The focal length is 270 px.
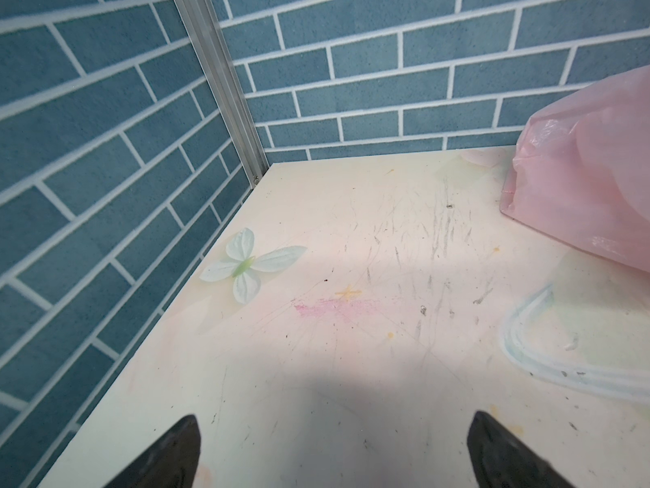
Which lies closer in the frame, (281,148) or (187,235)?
(187,235)

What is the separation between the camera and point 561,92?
342 mm

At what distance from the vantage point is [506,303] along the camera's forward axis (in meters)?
0.206

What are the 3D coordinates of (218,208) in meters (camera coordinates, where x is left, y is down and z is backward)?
(0.168, -0.050, -0.441)

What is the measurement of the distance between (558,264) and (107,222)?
423 millimetres

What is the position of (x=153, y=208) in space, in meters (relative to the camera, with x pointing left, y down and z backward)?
(0.204, -0.038, -0.335)

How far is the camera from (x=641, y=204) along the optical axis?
18.0 centimetres

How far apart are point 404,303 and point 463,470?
0.111 meters

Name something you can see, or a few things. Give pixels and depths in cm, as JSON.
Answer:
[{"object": "pink plastic bag", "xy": [628, 190], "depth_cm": 18.9}]

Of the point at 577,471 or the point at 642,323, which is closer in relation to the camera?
the point at 577,471

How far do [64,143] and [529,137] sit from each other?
430mm

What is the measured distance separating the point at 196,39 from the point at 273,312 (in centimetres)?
36.2

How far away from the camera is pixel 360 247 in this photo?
28.9 cm

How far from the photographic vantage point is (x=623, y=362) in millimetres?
161

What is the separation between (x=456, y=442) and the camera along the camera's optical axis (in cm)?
15.0

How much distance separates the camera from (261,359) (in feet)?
0.716

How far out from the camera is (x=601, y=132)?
0.221 m
